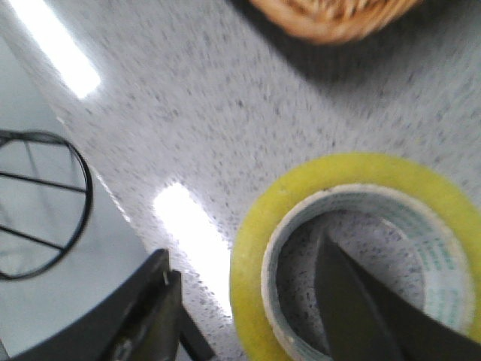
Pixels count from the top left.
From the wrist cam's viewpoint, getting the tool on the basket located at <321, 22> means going up.
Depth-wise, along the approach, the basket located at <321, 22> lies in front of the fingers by 7.9 centimeters.
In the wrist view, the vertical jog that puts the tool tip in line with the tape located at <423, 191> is 0.9 centimeters up.
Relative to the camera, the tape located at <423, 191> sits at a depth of 15.6 centimeters.
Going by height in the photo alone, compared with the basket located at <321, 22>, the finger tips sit lower.
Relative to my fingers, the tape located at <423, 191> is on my right.
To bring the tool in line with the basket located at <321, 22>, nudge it right.
